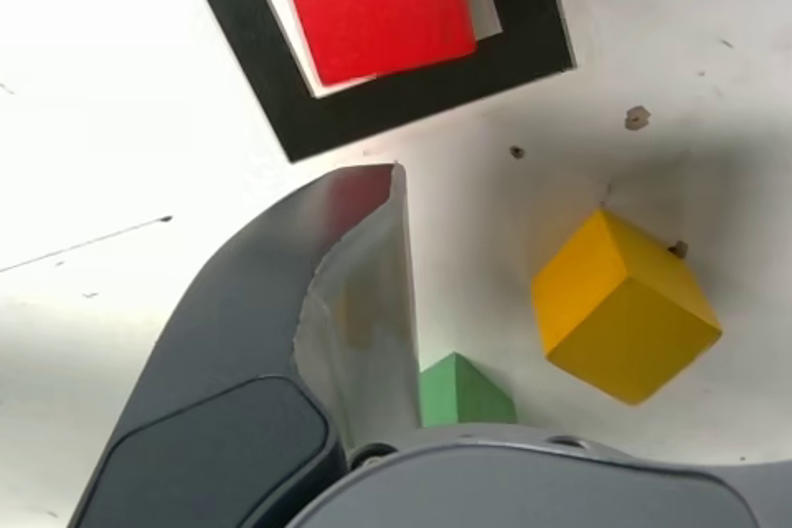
Question: Estimate depth: the matte yellow cube.
Answer: 195 mm

Question: Judging by the image, how wide do you think the matte yellow cube is?
Answer: 54 mm

